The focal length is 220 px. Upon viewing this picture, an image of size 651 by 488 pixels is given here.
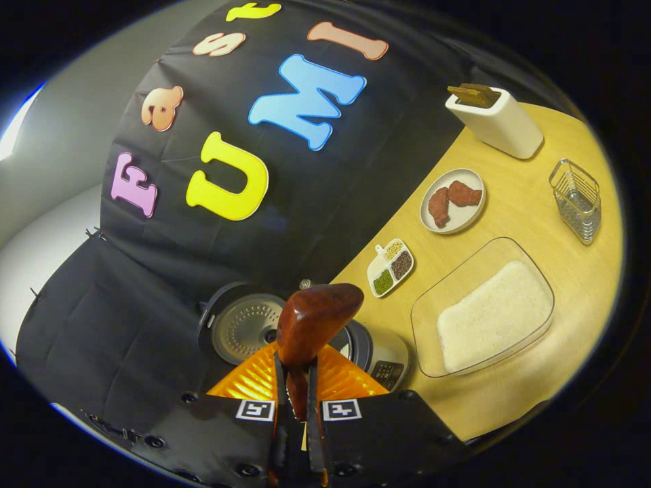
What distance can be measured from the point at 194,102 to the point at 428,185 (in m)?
0.966

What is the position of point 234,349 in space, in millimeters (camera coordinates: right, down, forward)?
(-191, 264, 395)

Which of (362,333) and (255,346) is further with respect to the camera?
(255,346)

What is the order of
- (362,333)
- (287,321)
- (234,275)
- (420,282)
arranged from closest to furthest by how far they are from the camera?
(287,321) → (362,333) → (420,282) → (234,275)

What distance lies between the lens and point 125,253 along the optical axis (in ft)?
3.098

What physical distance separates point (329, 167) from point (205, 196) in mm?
523

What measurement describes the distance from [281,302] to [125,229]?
4.019 ft

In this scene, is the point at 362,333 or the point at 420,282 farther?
the point at 420,282

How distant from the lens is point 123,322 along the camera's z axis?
2.191ft

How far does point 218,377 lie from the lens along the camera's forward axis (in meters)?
0.746

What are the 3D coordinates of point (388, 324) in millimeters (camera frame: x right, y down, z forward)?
(170, 234, 517)

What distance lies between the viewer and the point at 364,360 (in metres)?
0.300

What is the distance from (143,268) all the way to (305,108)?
1.295 metres

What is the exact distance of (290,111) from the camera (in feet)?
2.009

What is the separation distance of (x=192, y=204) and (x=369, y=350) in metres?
0.909

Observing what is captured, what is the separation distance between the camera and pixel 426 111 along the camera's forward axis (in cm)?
57.6

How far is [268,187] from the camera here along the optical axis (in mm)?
765

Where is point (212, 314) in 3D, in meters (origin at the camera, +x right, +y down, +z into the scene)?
(-0.217, 0.157, 0.364)

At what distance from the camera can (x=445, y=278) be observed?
0.439 m

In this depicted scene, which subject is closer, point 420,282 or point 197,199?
point 420,282

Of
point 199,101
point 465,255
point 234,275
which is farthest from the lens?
point 234,275

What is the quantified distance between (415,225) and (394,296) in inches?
10.15

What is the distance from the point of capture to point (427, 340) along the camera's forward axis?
0.380m
